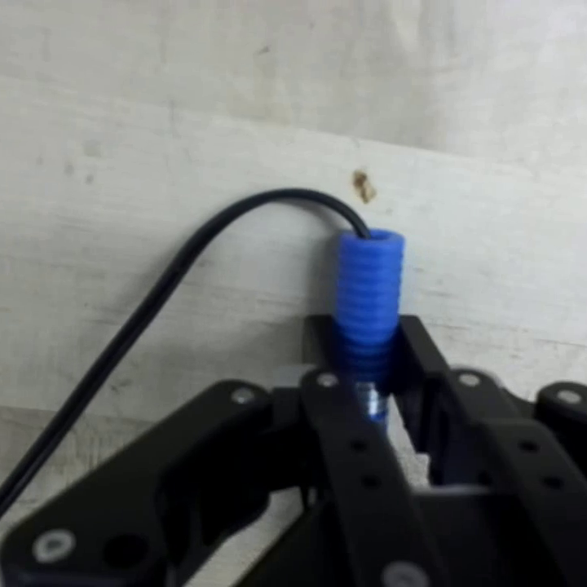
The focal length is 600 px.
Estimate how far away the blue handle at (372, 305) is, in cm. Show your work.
Physical size ≈ 1.6 cm
Endpoints: (336, 303), (398, 308)
Apparent size = √((398 - 336)² + (308 - 303)²) = 62 px
Distance = focal length · physical size / apparent size = 600 · 1.6 / 62 = 15.5 cm
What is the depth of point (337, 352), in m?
0.146
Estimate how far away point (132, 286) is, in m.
0.164
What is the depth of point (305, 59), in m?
0.146
